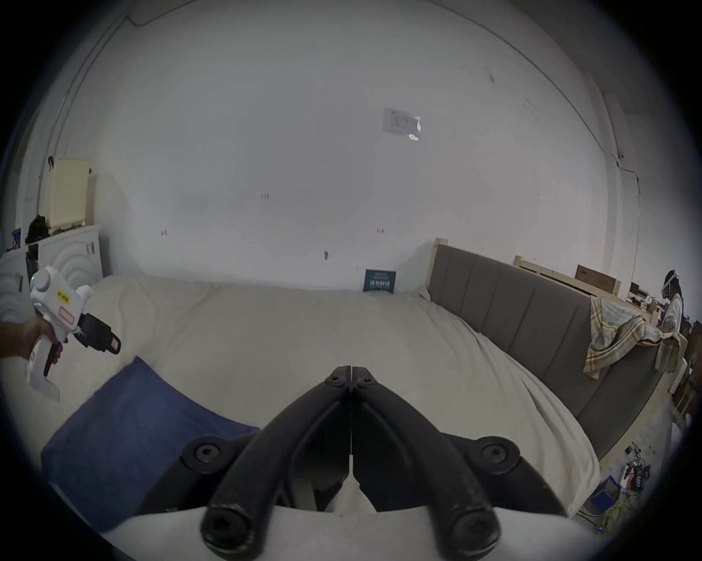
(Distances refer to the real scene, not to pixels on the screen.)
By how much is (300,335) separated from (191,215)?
0.913 meters

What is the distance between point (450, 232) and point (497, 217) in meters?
0.443

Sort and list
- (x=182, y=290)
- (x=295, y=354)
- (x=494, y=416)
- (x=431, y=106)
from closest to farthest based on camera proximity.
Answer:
(x=494, y=416) → (x=295, y=354) → (x=182, y=290) → (x=431, y=106)

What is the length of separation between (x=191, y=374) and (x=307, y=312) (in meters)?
0.481

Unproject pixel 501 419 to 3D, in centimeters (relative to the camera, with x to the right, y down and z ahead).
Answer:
(34.0, 31.2, 31.7)

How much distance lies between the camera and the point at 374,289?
1.170 m

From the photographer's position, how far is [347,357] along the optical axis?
544mm

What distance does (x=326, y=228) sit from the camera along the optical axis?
1031 mm

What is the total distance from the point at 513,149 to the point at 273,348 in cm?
192.7

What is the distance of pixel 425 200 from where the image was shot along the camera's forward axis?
3.500ft

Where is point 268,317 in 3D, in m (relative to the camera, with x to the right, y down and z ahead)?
(-0.296, 0.130, 0.703)

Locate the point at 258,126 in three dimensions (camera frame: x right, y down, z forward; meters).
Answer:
(-0.478, -0.795, 0.809)

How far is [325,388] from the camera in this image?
0.087 meters

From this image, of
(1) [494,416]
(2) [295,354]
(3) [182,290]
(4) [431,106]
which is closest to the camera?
(1) [494,416]

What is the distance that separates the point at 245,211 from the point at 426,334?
0.996 m

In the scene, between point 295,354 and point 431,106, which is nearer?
point 295,354

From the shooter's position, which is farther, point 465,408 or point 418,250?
point 418,250

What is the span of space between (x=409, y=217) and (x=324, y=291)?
61.1cm

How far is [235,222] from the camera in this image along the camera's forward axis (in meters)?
0.937

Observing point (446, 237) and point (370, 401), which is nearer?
point (370, 401)

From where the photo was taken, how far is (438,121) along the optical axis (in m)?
0.930

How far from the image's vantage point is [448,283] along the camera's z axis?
3.028 feet

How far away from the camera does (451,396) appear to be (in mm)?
408
